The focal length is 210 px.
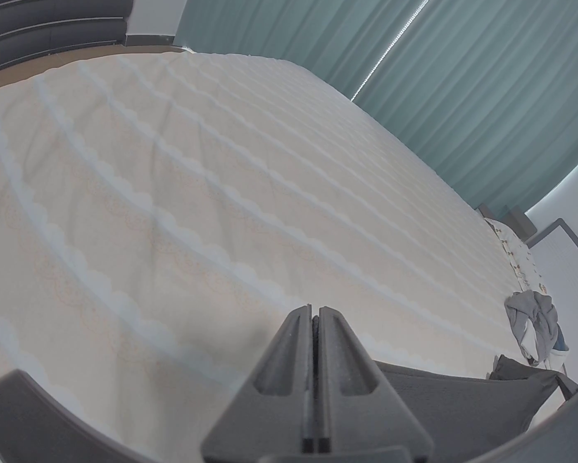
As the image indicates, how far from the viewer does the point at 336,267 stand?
24.4cm

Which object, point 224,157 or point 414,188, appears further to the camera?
point 414,188

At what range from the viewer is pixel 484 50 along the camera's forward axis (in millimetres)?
671

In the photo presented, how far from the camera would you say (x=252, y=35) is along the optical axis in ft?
3.804

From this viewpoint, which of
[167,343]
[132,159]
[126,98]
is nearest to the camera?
[167,343]

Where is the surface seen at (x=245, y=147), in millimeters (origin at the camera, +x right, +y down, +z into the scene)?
(-65, -118, 291)

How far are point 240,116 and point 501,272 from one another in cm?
106.2

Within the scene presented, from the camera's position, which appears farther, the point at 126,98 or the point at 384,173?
the point at 384,173

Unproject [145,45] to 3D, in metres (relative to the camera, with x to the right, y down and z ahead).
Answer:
(-1.201, -1.402, 1.148)

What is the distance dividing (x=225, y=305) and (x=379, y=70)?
1.506m

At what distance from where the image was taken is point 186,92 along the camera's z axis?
0.969 feet

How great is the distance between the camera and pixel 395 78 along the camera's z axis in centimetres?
103.4

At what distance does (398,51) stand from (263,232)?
1458 mm

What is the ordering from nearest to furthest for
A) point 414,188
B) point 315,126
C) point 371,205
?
point 371,205, point 315,126, point 414,188

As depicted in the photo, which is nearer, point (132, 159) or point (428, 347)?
point (132, 159)

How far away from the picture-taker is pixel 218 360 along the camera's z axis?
140 mm

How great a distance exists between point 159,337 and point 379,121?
5.082 feet

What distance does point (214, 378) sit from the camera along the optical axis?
132 millimetres

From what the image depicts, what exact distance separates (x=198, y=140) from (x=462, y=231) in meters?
0.830

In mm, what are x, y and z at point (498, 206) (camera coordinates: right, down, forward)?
(1674, -147, 1238)

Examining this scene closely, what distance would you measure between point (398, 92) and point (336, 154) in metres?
1.138

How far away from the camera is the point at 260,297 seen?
0.599 feet

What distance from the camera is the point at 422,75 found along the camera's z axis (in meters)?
0.953
